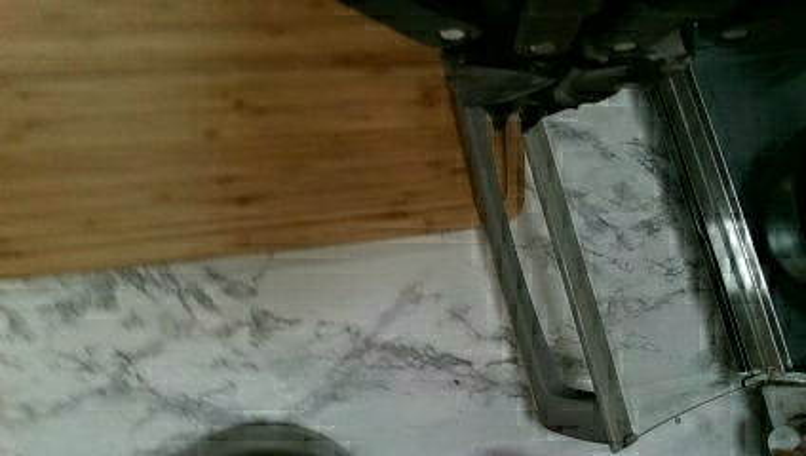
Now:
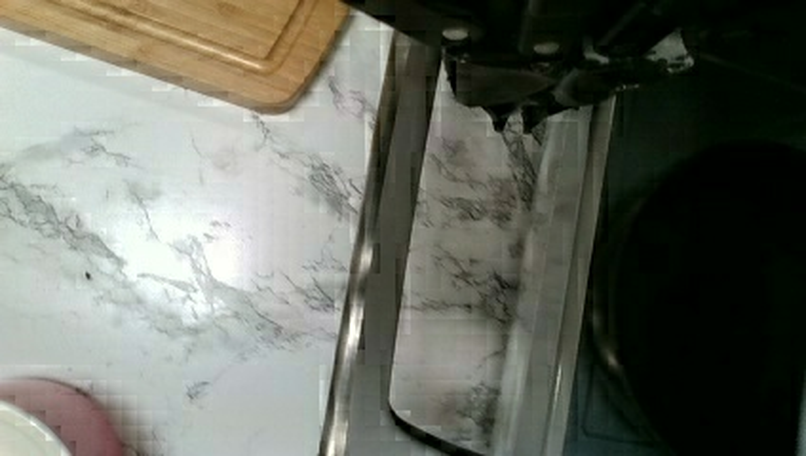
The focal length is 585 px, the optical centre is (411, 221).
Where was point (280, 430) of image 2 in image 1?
hidden
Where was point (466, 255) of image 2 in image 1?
[664, 257]
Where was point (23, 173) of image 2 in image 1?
[385, 334]
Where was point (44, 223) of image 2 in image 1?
[414, 360]
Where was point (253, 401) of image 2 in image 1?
hidden
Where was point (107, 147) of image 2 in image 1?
[424, 293]
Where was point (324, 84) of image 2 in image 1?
[526, 186]
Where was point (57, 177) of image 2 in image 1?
[406, 327]
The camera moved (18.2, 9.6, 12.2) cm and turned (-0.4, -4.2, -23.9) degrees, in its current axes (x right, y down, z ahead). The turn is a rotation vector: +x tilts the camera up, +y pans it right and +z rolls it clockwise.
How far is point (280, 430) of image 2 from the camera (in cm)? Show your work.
In image 1: hidden, so can't triangulate
Depth by eye ~ 32.1 cm
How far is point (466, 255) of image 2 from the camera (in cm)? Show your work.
In image 1: (664, 257)
Lens distortion: small
With the camera's turn undone = (664, 257) rotated by (0.4, 4.2, 23.9) degrees = (678, 366)
Shift in x = 678 - 466 = 212 px
Pixels from centre = 678 - 411 = 267 px
Depth = (focal length * move right - pixels from centre * move ahead) / shift = (585 * 18.2 - 267 * 12.2) / 212 = (10647 - 3257.4) / 212 = 7389.6 / 212 = 34.9 cm
